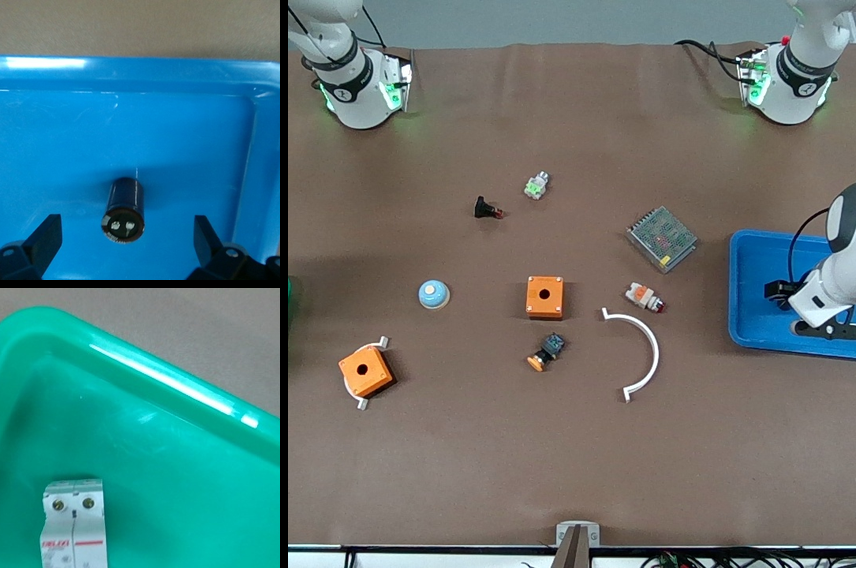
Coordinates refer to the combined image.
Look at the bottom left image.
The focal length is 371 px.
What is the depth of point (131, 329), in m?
0.231
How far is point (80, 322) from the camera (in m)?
0.207
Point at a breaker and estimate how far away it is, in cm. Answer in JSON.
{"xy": [75, 547], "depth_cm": 19.8}
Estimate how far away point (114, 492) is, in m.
0.254
